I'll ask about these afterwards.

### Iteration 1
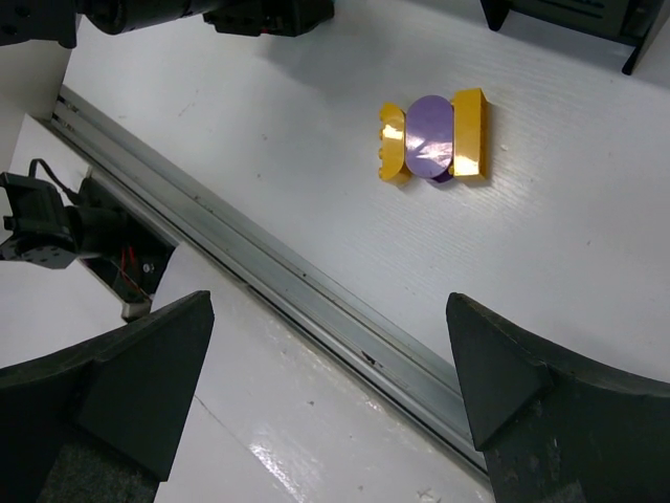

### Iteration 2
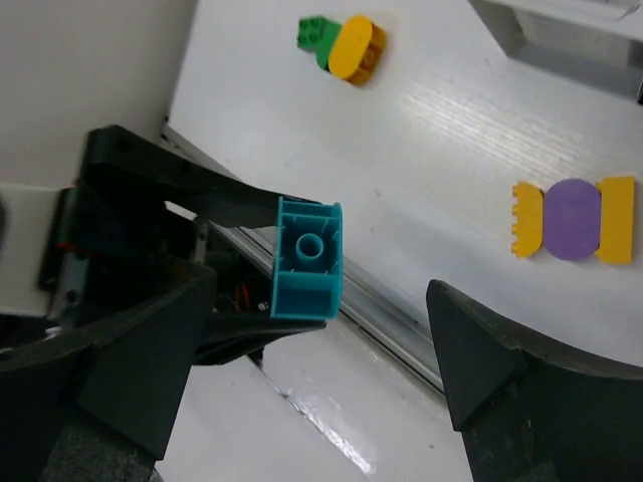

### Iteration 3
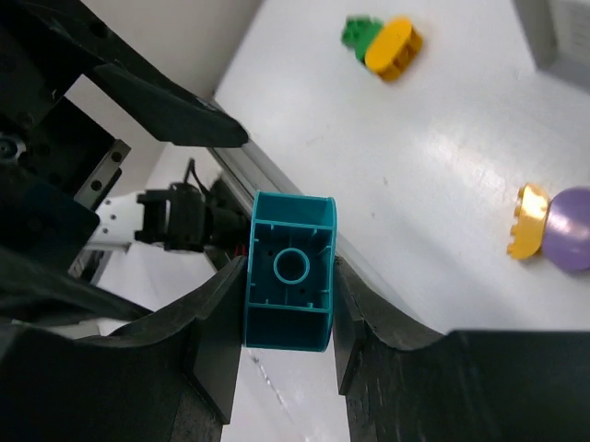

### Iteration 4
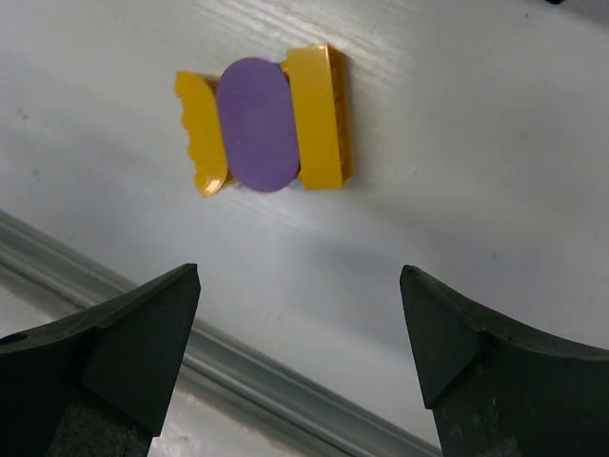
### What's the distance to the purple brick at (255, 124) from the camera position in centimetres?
17.6 cm or so.

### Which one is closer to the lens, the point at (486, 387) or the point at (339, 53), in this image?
Closer: the point at (486, 387)

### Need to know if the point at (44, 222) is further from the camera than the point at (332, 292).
Yes.

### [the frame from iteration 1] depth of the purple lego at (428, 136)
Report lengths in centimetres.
Approximately 31.1 cm.

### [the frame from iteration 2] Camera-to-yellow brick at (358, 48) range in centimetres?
Approximately 39.1 cm.

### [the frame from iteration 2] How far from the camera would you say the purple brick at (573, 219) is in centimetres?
Roughly 29.7 cm from the viewpoint.

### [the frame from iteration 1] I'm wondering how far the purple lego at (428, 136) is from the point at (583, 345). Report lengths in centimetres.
roughly 18.9 cm

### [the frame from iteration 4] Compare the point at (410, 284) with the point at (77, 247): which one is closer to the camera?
The point at (410, 284) is in front.

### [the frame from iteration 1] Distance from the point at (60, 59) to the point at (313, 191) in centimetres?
Just about 51.1 cm.

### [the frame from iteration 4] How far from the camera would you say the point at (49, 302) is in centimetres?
Approximately 30.7 cm.

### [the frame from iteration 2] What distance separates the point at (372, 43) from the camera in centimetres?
Roughly 39.0 cm.

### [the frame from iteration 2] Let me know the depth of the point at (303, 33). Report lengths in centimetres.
It's about 44.4 cm away.

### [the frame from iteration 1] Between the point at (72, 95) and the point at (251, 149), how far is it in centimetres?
My estimate is 36.6 cm.

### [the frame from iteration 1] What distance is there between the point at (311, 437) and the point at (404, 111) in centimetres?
Just about 31.5 cm.

